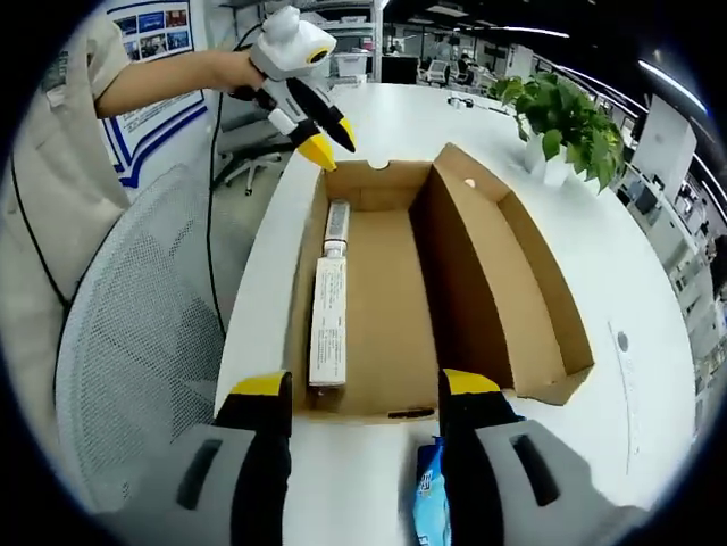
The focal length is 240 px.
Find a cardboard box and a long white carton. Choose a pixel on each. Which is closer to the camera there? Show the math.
Cardboard box: at (458, 287), depth ≈ 22.6 cm
Long white carton: at (326, 370), depth ≈ 16.2 cm
Compare the depths: 16.2 < 22.6
Answer: long white carton
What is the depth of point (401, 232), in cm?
33.2
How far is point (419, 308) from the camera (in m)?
0.260
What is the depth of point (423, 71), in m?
3.625
